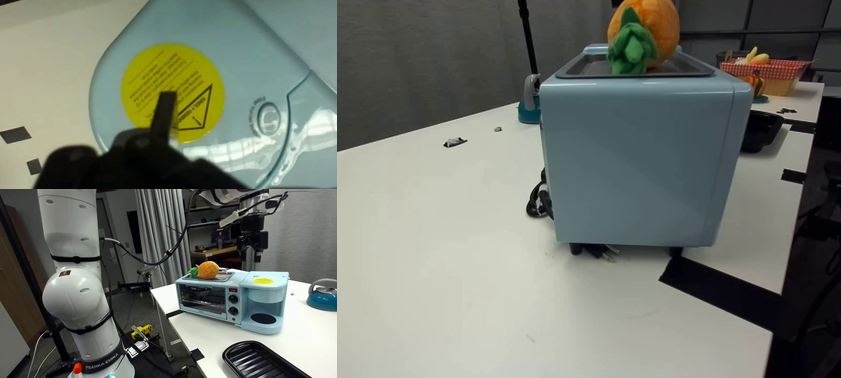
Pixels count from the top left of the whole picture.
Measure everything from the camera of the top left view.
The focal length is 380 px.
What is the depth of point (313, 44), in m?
0.220
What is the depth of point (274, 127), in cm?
22.8
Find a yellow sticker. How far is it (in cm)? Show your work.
Location: (161, 80)
Edge pixels: (124, 71), (222, 109)
Size in pixels = sqrt((222 - 124)**2 + (109 - 71)**2) = 105 px
True size ~ 6.5 cm
Distance = focal length * true size / size in pixels = 380 * 6.5 / 105 = 23.5 cm
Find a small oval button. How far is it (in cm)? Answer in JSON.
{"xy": [269, 118], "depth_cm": 22.7}
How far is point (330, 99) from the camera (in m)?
0.223
